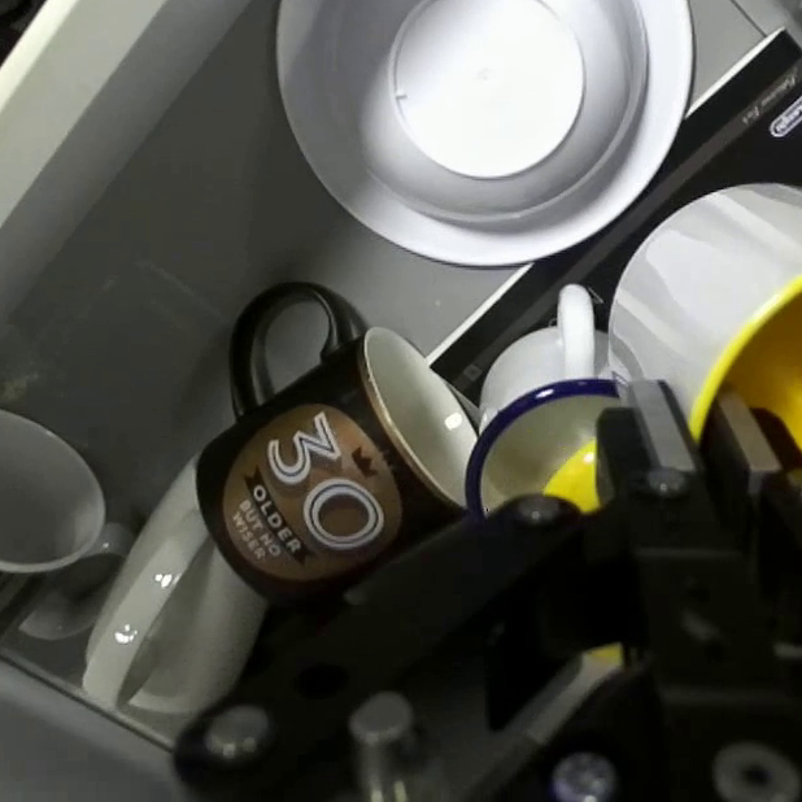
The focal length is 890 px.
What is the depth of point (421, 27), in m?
0.31
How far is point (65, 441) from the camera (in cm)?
41.6
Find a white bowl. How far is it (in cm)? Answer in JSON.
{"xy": [487, 86], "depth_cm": 32.0}
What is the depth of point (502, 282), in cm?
39.7
